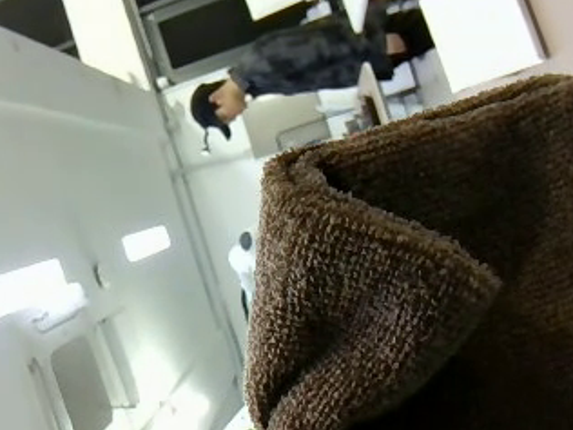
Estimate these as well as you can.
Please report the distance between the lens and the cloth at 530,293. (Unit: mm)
~130 mm

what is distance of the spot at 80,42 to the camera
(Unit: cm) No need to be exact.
~520 cm

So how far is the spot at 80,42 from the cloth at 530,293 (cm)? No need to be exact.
~556 cm

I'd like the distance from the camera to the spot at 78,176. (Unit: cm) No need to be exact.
~395 cm

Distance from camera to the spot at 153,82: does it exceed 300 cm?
Yep

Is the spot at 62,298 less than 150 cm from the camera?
Nope

